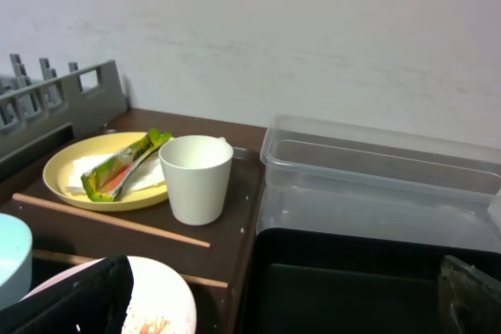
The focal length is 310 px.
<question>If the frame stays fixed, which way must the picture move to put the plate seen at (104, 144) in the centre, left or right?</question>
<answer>right</answer>
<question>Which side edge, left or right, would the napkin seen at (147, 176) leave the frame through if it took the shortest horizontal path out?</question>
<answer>left</answer>
